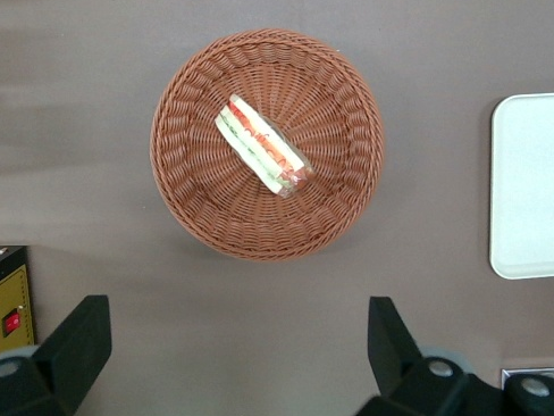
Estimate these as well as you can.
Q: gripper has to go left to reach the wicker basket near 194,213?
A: Yes
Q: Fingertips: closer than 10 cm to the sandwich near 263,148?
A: No
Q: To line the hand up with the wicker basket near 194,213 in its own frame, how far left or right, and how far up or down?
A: Left 9.2 cm and down 8.4 cm
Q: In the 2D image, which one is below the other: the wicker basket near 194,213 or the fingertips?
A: The fingertips
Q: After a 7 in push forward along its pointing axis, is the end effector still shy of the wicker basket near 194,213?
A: Yes
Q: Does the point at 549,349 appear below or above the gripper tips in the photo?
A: Below
